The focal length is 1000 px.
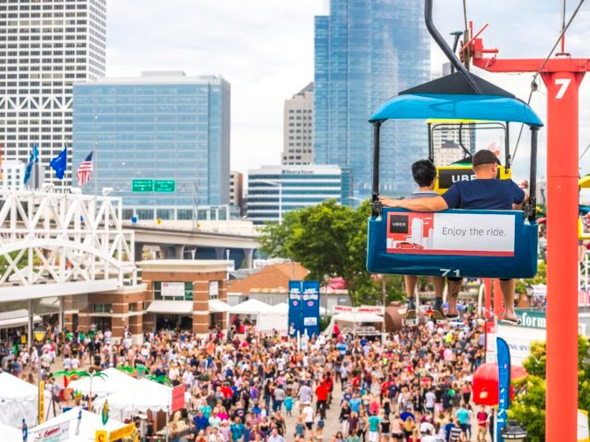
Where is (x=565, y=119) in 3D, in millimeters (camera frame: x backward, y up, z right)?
(-8672, 884, 2346)

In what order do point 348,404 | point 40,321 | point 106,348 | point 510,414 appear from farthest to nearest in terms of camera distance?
point 40,321
point 106,348
point 348,404
point 510,414

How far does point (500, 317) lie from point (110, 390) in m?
17.1

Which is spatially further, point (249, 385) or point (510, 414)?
point (249, 385)

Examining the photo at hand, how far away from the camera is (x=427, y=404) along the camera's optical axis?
91.5ft

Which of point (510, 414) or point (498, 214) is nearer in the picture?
point (498, 214)

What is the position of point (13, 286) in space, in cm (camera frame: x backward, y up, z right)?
(-4718, -305, -1320)

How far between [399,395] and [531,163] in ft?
70.2

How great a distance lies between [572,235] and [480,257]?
1409 millimetres

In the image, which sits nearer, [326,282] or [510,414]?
[510,414]

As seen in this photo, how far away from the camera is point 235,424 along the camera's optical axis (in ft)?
81.3

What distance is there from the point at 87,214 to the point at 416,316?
51.0m

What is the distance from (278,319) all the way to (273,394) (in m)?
18.5

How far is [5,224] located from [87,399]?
56.3 metres

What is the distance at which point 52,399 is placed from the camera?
29.1 m

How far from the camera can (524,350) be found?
23.6 meters

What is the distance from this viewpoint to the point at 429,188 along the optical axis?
7939 millimetres

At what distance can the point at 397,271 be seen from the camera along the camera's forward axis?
7834 millimetres

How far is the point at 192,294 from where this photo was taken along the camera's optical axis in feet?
189

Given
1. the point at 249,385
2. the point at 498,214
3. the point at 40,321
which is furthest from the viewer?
the point at 40,321

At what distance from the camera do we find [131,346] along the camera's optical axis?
41721 millimetres

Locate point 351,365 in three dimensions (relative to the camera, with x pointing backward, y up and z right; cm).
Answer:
(-3504, -506, 199)

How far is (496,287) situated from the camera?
1705cm
